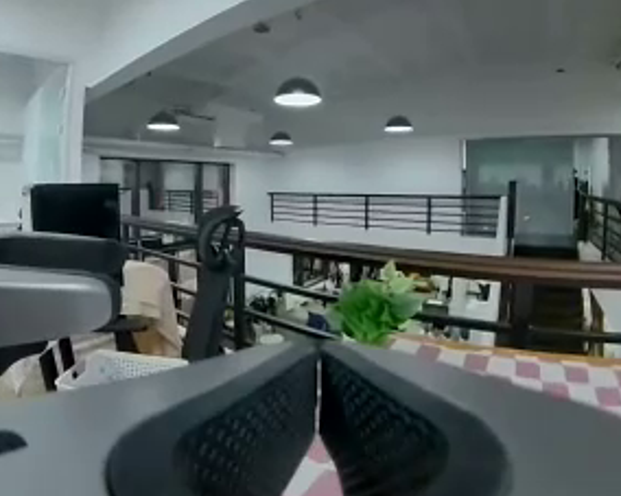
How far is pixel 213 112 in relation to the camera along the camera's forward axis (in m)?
5.751

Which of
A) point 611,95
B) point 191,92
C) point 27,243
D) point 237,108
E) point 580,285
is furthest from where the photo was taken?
point 237,108

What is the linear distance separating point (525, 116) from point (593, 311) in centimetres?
312.1

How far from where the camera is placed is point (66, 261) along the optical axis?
21.0 centimetres

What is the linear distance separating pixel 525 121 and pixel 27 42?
21.095ft

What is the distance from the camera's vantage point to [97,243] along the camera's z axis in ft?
0.713

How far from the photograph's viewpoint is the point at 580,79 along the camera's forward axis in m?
3.763

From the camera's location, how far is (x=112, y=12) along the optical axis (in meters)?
2.194

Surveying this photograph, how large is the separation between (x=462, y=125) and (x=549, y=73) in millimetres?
1682

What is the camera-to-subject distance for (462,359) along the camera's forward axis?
0.866 meters

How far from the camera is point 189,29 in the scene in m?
1.591

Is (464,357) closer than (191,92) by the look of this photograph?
Yes

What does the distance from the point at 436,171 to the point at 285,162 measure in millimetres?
3278

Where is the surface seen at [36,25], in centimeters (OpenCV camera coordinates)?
(-240.8, -178.1, 193.3)

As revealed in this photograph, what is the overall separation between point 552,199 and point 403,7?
4.208 metres

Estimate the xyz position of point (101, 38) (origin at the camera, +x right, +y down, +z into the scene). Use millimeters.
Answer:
(-1961, -1838, 2340)

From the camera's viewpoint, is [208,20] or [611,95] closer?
[208,20]

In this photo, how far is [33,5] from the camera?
6.058ft

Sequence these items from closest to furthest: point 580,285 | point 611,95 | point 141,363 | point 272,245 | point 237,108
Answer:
point 580,285, point 141,363, point 272,245, point 611,95, point 237,108

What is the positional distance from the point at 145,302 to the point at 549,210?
20.330ft

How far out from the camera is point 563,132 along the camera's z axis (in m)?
4.154

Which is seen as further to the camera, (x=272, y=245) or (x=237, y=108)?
(x=237, y=108)

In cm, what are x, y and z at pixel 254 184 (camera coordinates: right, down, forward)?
(-129.7, -144.5, 744.9)
